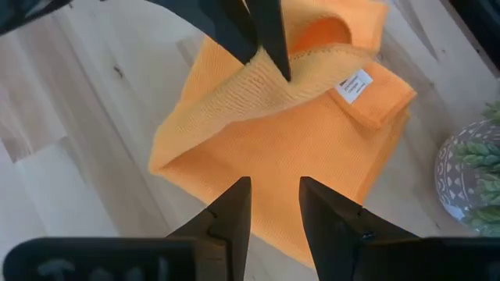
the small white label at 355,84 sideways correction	Right by 73 millimeters
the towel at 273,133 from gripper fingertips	98 millimeters
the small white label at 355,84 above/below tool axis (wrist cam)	Up by 28 millimeters
